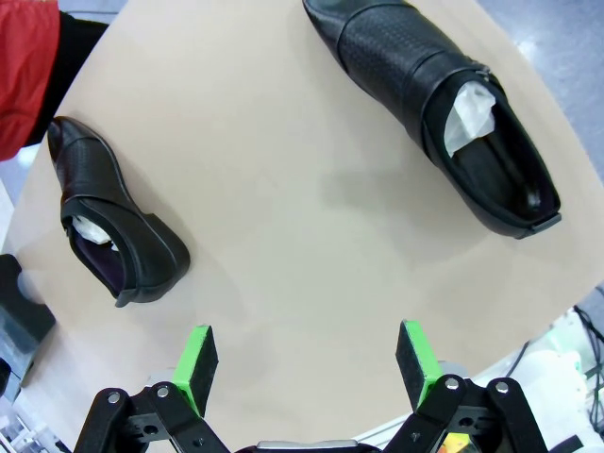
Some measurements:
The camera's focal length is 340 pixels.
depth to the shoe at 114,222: 29 cm
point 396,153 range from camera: 29 cm
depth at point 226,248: 35 cm
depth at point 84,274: 42 cm
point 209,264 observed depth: 36 cm
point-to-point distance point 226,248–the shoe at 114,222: 12 cm
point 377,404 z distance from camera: 36 cm
